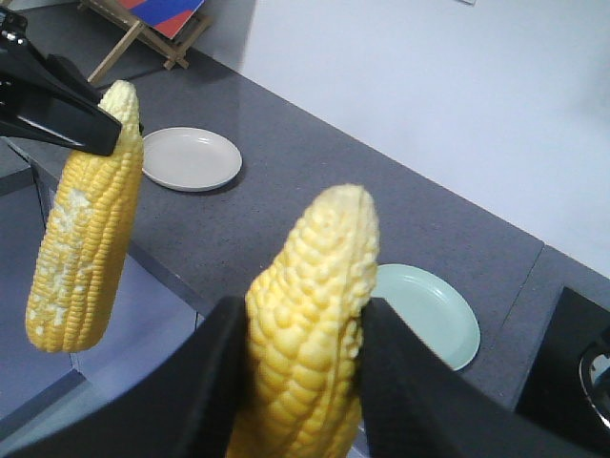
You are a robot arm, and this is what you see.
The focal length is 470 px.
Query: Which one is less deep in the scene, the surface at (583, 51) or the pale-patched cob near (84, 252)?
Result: pale-patched cob near (84, 252)
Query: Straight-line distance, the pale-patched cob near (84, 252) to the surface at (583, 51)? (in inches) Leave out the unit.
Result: 32.6
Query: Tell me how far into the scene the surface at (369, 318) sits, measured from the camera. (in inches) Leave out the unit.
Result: 4.1
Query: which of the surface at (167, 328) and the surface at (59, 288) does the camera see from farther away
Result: surface at (167, 328)
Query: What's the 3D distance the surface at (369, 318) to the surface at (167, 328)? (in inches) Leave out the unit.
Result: 30.4
